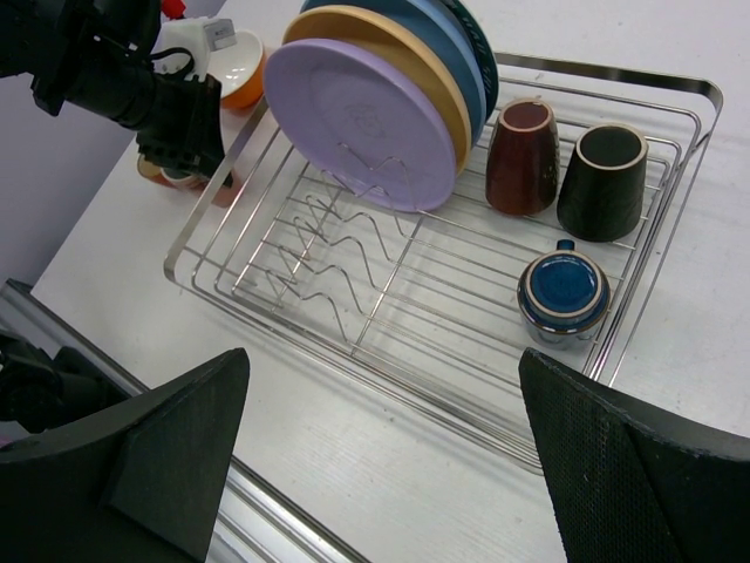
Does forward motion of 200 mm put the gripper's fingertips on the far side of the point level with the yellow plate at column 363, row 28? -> No.
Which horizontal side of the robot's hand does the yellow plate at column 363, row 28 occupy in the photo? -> Left.
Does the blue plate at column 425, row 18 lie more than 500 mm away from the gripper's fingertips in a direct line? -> No.
